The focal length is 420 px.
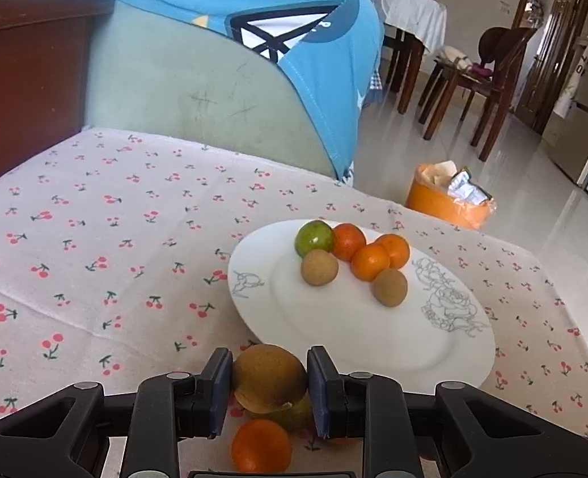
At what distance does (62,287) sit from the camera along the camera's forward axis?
0.812ft

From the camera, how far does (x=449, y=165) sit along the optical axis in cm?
97.7

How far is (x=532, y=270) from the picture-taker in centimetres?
45.0

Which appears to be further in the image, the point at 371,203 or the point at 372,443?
the point at 371,203

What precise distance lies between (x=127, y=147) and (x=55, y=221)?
6.57 inches

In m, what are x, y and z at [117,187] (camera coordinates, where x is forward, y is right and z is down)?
(0.367, -0.163, -0.048)

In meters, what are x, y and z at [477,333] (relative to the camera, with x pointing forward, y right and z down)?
(0.298, 0.141, 0.071)

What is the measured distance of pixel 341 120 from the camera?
17.54 inches

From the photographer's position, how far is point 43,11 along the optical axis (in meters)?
0.296

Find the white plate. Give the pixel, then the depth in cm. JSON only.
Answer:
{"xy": [364, 334], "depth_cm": 28.3}

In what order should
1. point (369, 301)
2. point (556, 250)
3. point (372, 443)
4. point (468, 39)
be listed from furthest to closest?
1. point (468, 39)
2. point (556, 250)
3. point (369, 301)
4. point (372, 443)

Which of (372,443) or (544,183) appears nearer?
(372,443)

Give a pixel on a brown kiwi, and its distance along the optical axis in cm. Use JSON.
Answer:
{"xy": [269, 375], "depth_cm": 13.4}

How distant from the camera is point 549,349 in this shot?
1.072 ft

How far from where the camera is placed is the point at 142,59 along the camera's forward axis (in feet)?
1.424

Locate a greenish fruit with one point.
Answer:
(293, 415)

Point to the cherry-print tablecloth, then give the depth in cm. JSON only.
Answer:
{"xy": [58, 272], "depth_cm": 25.7}

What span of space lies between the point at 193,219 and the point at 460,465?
31.5 cm

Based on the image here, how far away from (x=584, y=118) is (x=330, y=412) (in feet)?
11.418

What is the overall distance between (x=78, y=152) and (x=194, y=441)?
1.103 ft

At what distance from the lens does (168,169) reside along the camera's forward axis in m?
0.422
